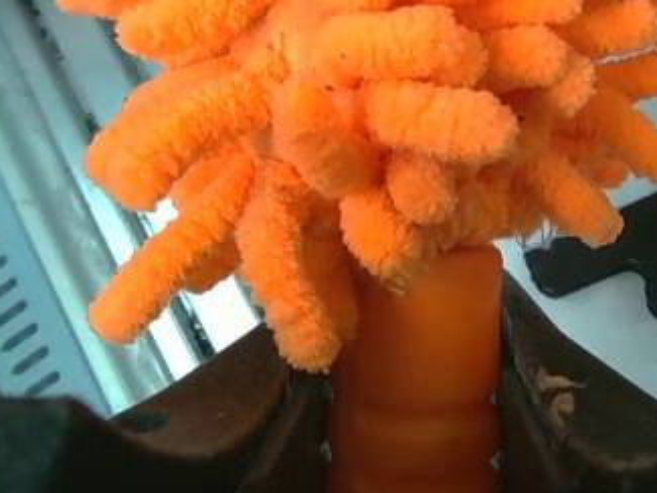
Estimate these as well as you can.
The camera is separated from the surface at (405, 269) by 93 millimetres.
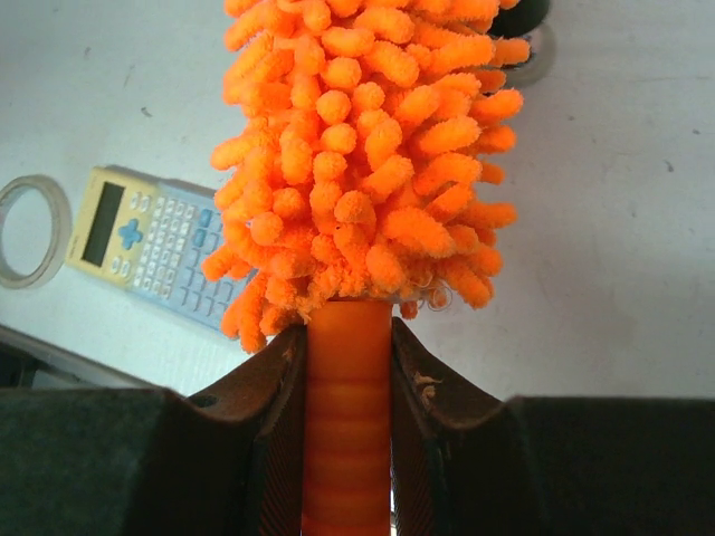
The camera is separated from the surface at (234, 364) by 282 millimetres.
